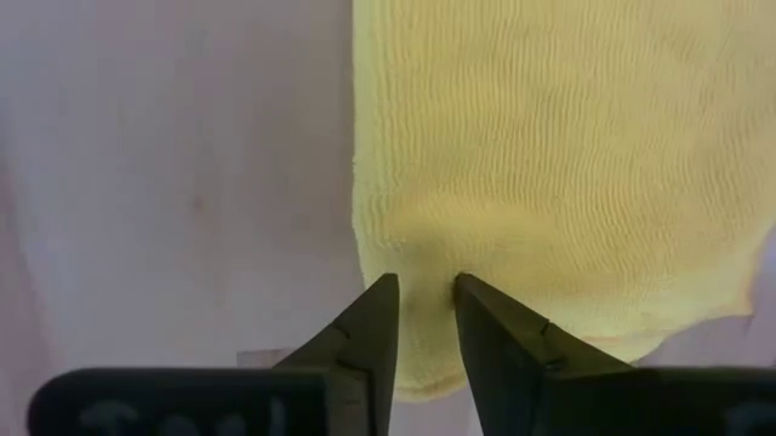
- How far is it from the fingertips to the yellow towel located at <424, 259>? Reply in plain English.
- The Euclidean distance from the gripper fingertips to the yellow towel located at <424, 259> is 1.2 cm.
